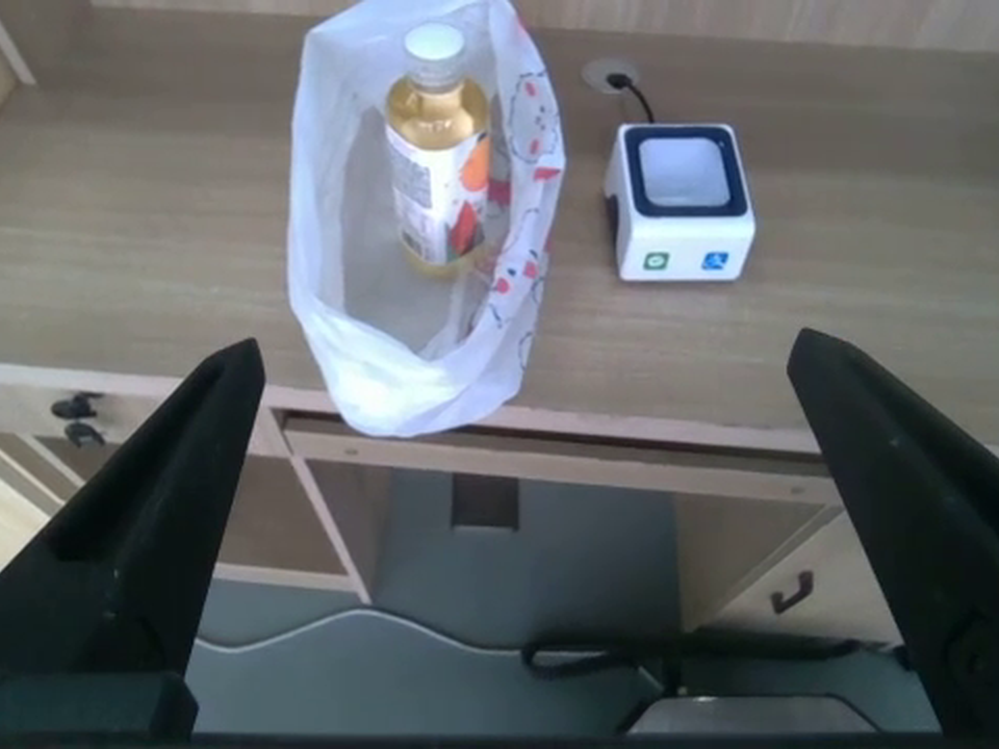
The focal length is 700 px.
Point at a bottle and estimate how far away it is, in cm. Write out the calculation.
Location: (440, 146)
Endpoints: (390, 149), (490, 149)
Span in the image = 490 - 390 = 100 px
Physical span ≈ 6.5 cm
Depth = focal length · physical span / span in the image = 700 · 6.5 / 100 = 45.5 cm
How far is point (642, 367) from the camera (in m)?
0.488
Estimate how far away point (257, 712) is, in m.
1.014
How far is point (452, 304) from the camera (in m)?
0.516
